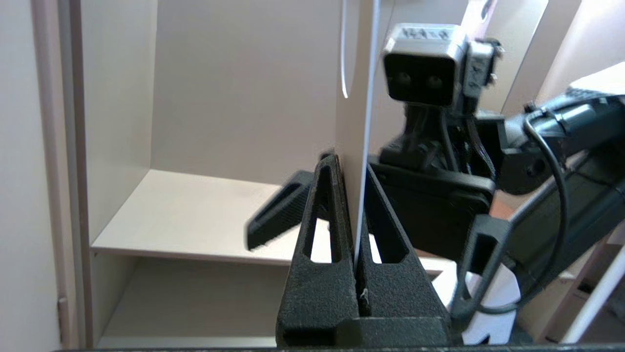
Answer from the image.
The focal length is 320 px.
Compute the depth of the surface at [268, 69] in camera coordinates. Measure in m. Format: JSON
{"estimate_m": 1.150}
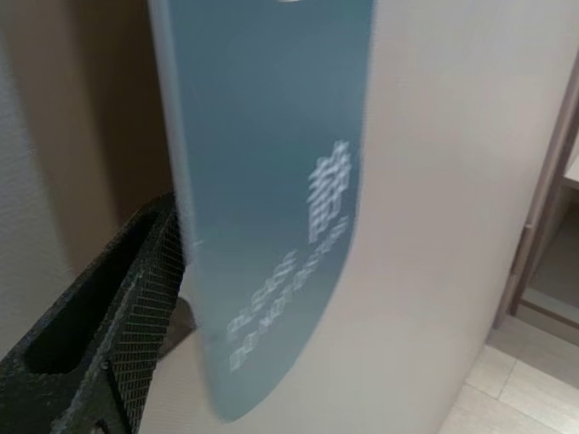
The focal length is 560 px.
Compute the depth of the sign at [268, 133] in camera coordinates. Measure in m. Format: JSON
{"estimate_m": 0.146}
